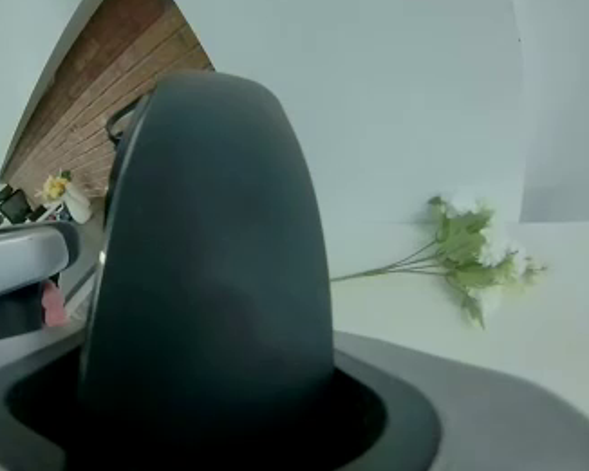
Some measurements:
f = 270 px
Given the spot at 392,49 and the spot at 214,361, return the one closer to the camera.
spot at 214,361

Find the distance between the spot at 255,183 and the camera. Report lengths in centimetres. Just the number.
8.6

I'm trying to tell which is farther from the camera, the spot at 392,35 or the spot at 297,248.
spot at 392,35

